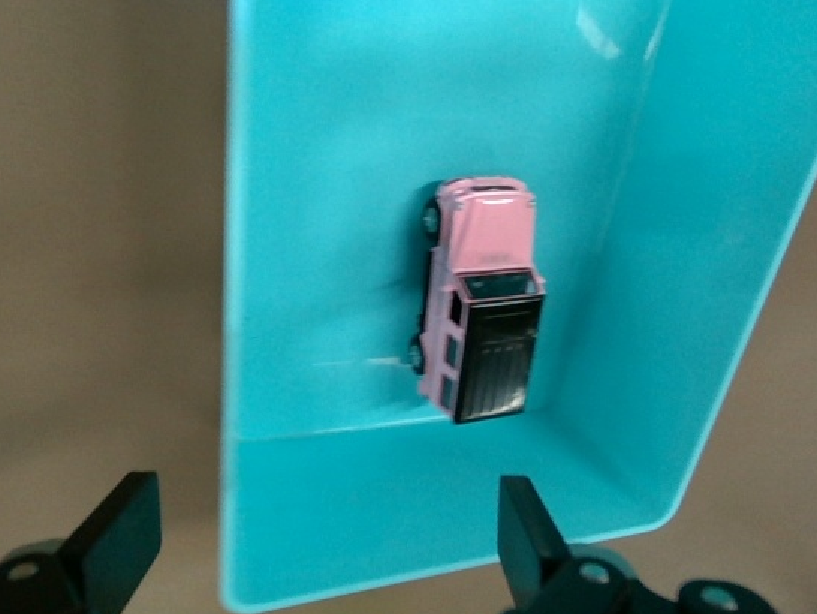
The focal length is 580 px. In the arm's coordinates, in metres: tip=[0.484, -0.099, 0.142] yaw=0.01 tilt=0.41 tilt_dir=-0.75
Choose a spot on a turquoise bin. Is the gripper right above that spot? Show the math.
Turquoise bin: at (647, 66)
Going straight down, the gripper lands at: (260, 291)
Error right in the image ≈ 0.208 m
Error up in the image ≈ 0.103 m
Image right, in the arm's axes = (cos(yaw), sin(yaw)) = (cos(0.01), sin(0.01)) = (1.000, 0.010)
Image up, in the arm's axes = (-sin(yaw), cos(yaw)) = (-0.010, 1.000)
Move = error right × image right + error up × image up = 0.208 × (1.000, 0.010) + 0.103 × (-0.010, 1.000) = (0.207, 0.105) m
Goal = tip + move = (0.484, -0.099) + (0.207, 0.105) = (0.691, 0.006) m
Length of the move = √(0.207² + 0.105²) = 0.232 m
Lined up (within 0.02 m)? 0.232 ≥ 0.02, so no
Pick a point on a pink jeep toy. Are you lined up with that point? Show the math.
Pink jeep toy: at (470, 354)
Going straight down, the gripper lands at: (260, 291)
Error right in the image ≈ 0.091 m
Error up in the image ≈ -0.025 m
Image right, in the arm's axes = (cos(yaw), sin(yaw)) = (cos(0.01), sin(0.01)) = (1.000, 0.010)
Image up, in the arm's axes = (-sin(yaw), cos(yaw)) = (-0.010, 1.000)
Move = error right × image right + error up × image up = 0.091 × (1.000, 0.010) + (-0.025) × (-0.010, 1.000) = (0.091, -0.024) m
Goal = tip + move = (0.484, -0.099) + (0.091, -0.024) = (0.575, -0.123) m
Length of the move = √(0.091² + (-0.024)²) = 0.094 m
Lined up (within 0.02 m)? 0.094 ≥ 0.02, so no
